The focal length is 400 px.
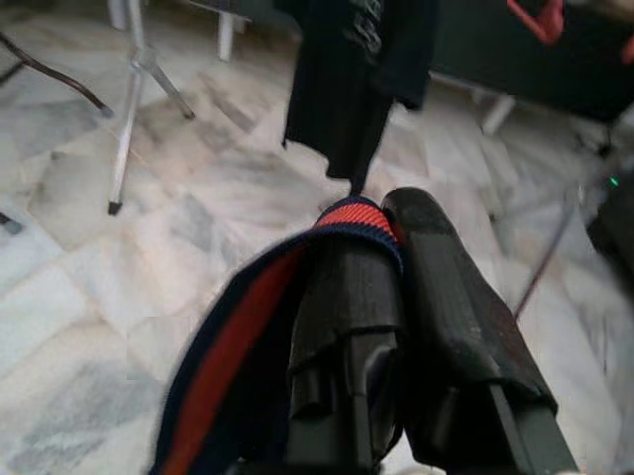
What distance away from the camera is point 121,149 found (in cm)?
94.6

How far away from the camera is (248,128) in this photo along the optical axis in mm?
1332

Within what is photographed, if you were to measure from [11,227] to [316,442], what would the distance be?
107.6 cm

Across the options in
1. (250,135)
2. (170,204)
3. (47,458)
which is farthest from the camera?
(250,135)

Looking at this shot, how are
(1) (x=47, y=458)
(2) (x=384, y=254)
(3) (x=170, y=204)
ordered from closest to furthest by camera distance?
(2) (x=384, y=254) < (1) (x=47, y=458) < (3) (x=170, y=204)

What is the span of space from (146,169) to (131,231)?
0.217 metres

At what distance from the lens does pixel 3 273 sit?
0.845 m

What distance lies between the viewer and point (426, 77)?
69.4 cm

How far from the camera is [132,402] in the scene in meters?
0.765

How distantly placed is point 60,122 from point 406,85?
3.254ft

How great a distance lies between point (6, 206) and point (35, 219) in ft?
0.247

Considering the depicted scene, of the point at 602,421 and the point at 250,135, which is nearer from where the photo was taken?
the point at 602,421

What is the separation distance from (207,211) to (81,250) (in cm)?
30.7

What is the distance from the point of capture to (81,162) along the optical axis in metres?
1.065

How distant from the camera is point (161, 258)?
94.6 cm

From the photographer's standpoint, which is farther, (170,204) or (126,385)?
(170,204)

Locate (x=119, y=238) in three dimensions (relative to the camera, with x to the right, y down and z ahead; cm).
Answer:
(-47.2, 1.1, 95.2)

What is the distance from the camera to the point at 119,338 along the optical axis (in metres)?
0.822

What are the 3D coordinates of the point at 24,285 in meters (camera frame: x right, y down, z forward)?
(-0.617, 0.107, 0.840)

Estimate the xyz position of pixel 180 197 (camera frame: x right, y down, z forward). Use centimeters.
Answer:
(-36.6, -9.9, 107.3)

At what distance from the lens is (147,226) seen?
992 millimetres

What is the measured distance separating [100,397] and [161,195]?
0.513 meters

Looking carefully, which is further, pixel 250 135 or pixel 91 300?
pixel 250 135
